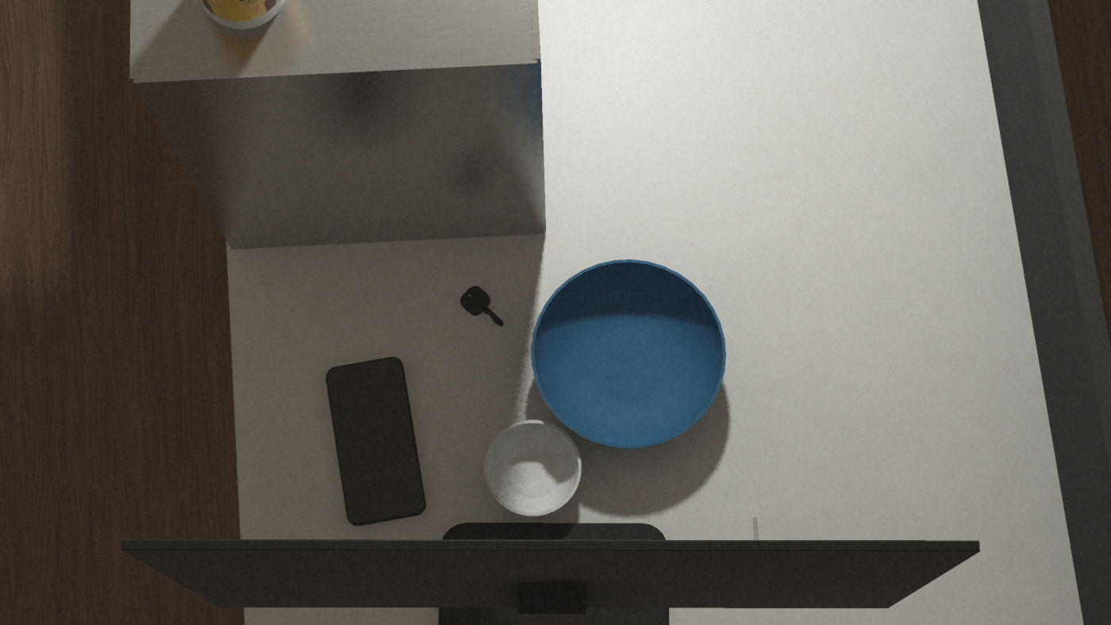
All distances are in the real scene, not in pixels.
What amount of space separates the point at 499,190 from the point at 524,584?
413 millimetres

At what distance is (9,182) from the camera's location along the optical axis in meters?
2.49

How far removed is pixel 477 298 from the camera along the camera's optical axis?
1806 millimetres

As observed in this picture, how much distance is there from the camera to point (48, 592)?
2.34m

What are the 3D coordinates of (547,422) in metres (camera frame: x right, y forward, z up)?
(-0.008, 1.737, -0.106)

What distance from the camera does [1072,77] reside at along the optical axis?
8.288 feet

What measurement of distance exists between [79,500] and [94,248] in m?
0.35

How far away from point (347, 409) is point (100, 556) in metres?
0.73

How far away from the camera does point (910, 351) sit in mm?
1793

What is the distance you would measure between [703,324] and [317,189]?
1.316 ft

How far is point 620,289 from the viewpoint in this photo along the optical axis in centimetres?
179.0

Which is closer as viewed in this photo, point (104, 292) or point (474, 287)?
point (474, 287)

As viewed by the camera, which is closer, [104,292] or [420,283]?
[420,283]

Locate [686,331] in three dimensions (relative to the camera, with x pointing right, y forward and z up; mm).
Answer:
(129, 1784, -18)

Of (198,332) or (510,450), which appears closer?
(510,450)

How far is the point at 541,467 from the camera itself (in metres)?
1.76

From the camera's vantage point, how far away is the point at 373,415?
1770mm

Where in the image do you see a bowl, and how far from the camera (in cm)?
(532, 468), 175.9 cm
